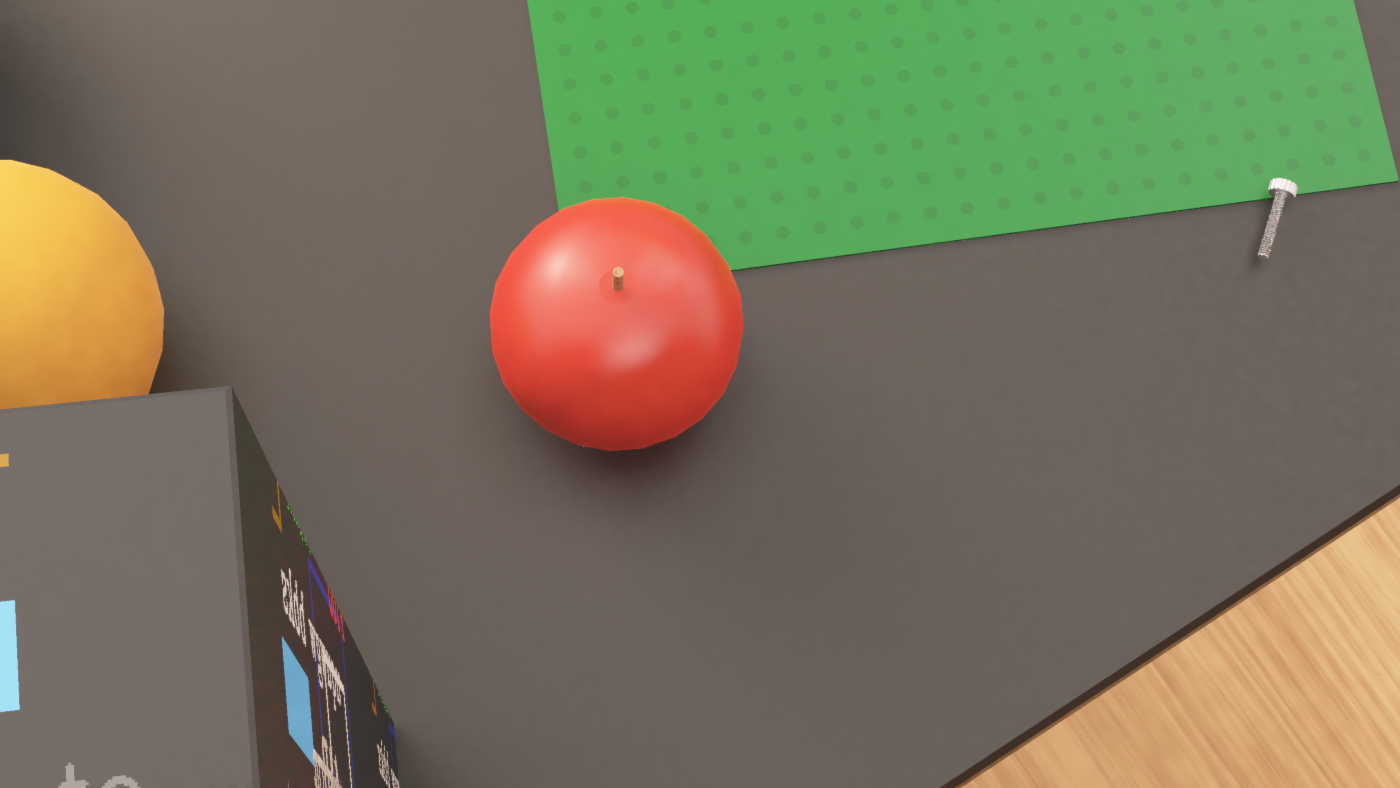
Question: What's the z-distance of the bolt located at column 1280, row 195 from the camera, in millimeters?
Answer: 643

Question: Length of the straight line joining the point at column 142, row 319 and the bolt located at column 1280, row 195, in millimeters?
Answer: 291

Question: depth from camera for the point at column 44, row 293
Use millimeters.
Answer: 555

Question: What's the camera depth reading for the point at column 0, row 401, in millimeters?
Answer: 554

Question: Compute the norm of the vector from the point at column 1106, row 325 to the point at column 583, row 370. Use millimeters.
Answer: 147

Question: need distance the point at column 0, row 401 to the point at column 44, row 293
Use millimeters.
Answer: 26

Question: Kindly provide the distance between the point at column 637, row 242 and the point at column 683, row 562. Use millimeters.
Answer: 86

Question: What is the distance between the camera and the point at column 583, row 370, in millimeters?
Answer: 573

